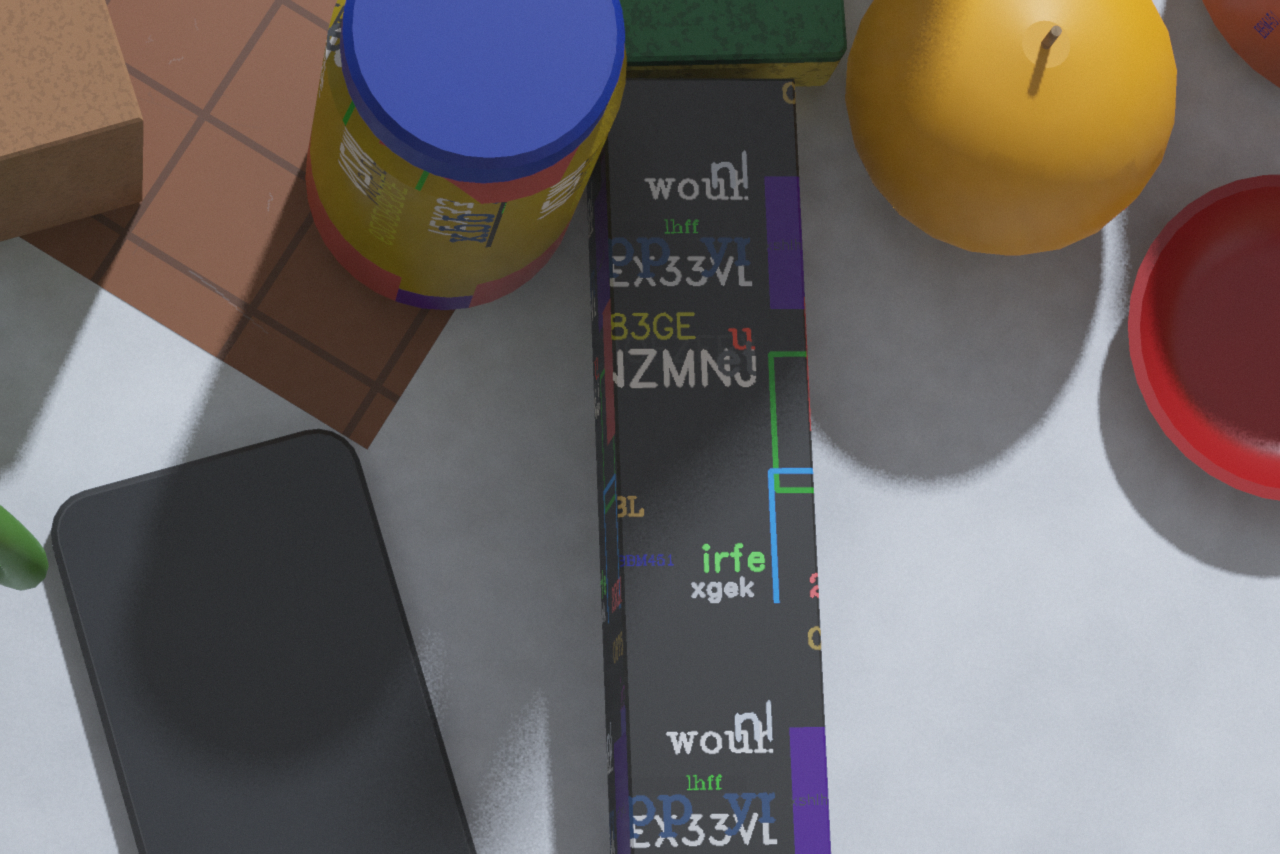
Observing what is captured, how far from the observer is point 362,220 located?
87.2cm

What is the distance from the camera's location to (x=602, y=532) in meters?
0.912

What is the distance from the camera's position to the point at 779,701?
0.878 meters

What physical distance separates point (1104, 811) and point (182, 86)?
284 mm

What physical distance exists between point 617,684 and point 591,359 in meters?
0.087

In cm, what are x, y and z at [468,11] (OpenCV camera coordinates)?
(-3.7, -8.9, 81.4)

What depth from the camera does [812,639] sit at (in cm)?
88.2

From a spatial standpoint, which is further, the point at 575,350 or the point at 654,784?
the point at 575,350

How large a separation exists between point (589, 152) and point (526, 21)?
3.4 cm

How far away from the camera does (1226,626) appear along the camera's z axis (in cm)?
93.6

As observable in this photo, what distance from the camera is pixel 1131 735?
0.927m

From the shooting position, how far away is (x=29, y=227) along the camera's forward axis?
91.1cm

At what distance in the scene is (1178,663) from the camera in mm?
932

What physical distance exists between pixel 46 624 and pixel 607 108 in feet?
0.617

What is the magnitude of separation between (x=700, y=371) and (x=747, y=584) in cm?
5.1

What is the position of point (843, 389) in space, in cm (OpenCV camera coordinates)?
(5.0, -0.9, 93.6)

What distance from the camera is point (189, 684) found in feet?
2.925

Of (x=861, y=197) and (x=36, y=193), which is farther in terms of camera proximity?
(x=861, y=197)

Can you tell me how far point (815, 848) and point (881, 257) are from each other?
0.157m

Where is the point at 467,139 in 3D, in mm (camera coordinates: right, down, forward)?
(-37, -61, 808)
